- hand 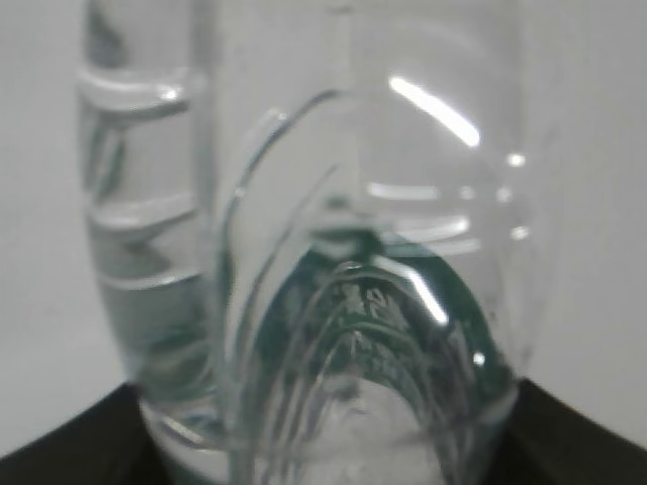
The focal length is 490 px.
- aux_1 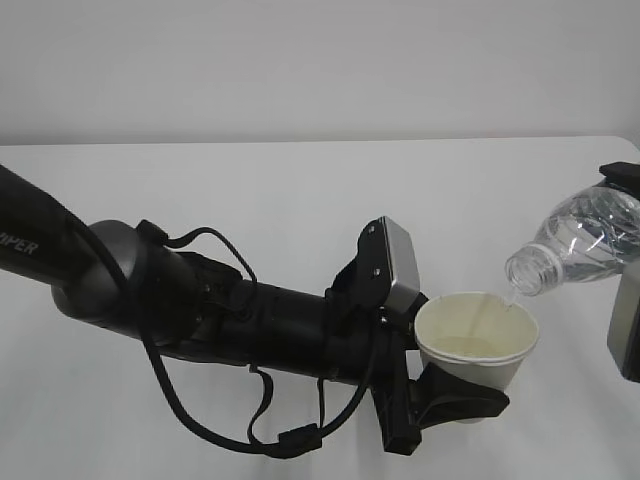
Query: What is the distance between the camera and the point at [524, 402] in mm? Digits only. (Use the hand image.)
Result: 79
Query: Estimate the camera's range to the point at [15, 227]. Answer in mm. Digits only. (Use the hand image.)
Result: 266
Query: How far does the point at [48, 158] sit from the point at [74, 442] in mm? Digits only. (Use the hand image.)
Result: 255
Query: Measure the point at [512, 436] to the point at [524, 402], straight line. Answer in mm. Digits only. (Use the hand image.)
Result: 11
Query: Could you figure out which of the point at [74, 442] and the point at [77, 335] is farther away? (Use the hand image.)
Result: point at [77, 335]
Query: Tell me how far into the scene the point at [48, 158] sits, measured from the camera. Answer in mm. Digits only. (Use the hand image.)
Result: 282
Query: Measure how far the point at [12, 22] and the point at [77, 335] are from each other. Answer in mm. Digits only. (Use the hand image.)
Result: 186
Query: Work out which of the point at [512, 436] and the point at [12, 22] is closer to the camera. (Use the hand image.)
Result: point at [512, 436]
